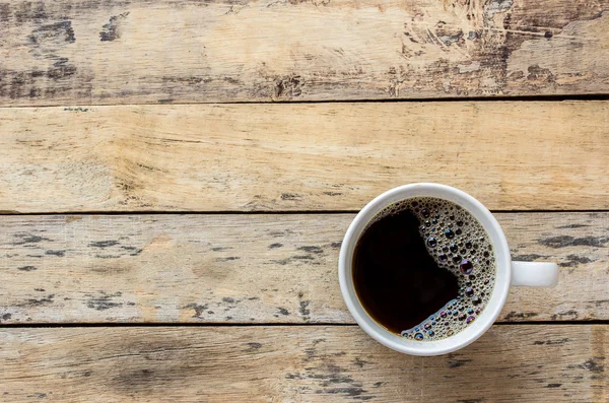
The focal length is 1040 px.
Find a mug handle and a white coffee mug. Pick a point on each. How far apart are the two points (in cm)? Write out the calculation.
Mug handle: pixel (534, 274), depth ≈ 47.3 cm
White coffee mug: pixel (498, 291), depth ≈ 48.1 cm
Gap in the image plane ≈ 1.7 cm
Depth gap = 48.1 − 47.3 = 0.8 cm
Total distance = √(gap in the image plane² + depth gap²) = √(1.7² + 0.8²) = 1.9 cm
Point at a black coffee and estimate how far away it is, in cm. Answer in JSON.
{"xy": [423, 268], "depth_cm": 49.8}
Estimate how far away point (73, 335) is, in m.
0.53
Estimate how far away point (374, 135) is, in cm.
52.4
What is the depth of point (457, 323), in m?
0.50
